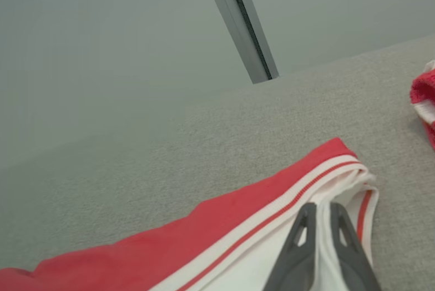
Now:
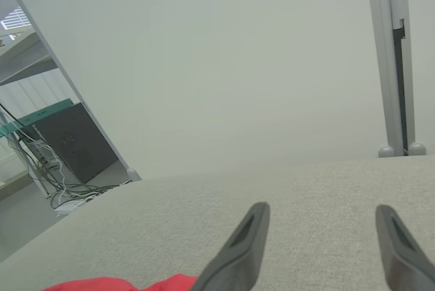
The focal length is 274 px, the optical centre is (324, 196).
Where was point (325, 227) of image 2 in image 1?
[136, 174]
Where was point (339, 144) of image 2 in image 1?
[201, 93]
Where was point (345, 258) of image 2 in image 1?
[148, 199]
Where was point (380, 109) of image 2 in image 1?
[231, 45]
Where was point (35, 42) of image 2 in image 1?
out of view
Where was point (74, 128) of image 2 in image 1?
out of view
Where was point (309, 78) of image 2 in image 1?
[137, 20]
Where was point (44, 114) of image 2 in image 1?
out of view
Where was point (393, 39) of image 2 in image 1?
out of view
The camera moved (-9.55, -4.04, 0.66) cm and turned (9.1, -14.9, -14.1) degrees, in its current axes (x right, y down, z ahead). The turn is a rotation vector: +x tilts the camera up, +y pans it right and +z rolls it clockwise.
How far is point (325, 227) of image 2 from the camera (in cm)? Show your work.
Same point in image 1: (136, 174)
Lens distortion: small
Corrected for the turn = (136, 174) rotated by (-9.1, 14.9, 14.1) degrees = (232, 186)
Disparity in x = 232 - 325 = -93 px
Pixels from centre = 232 - 324 = -92 px
Depth = (focal length * move right - pixels from centre * move ahead) / disparity = (274 * (-9.55) - (-92) * 0.66) / (-93) = (-2616.7 - (-60.72)) / (-93) = -2555.98 / (-93) = 27.5 cm
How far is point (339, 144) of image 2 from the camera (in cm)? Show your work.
Same point in image 1: (201, 93)
Lens distortion: small
Corrected for the turn = (201, 93) rotated by (-9.1, 14.9, 14.1) degrees = (302, 130)
Disparity in x = 302 - 339 = -37 px
Pixels from centre = 302 - 324 = -22 px
Depth = (focal length * move right - pixels from centre * move ahead) / disparity = (274 * (-9.55) - (-22) * 0.66) / (-37) = (-2616.7 - (-14.52)) / (-37) = -2602.18 / (-37) = 70.3 cm
